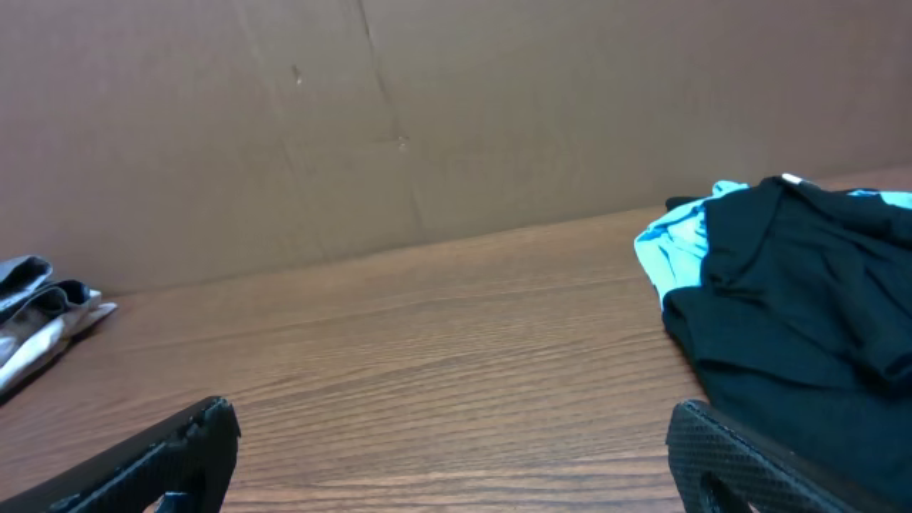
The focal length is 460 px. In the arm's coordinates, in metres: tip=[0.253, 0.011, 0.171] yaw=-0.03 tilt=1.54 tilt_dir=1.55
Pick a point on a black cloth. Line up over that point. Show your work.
Black cloth: pixel (790, 328)
Where the gripper would land: below the picture
Error right in the picture ≈ 0.207 m
Error up in the picture ≈ 0.194 m
Picture right, in the arm's axes = (cos(yaw), sin(yaw)) = (cos(-0.03), sin(-0.03)) = (1.000, -0.030)
Picture up, in the arm's axes = (-sin(yaw), cos(yaw)) = (0.030, 1.000)
Move = error right × picture right + error up × picture up = 0.207 × (1.000, -0.030) + 0.194 × (0.030, 1.000) = (0.213, 0.188) m
Target = tip + move = (0.253, 0.011) + (0.213, 0.188) = (0.466, 0.199) m
Length of the move = √(0.213² + 0.188²) = 0.284 m
Lined up before the move (within 0.02 m)? 0.284 ≥ 0.02, so no
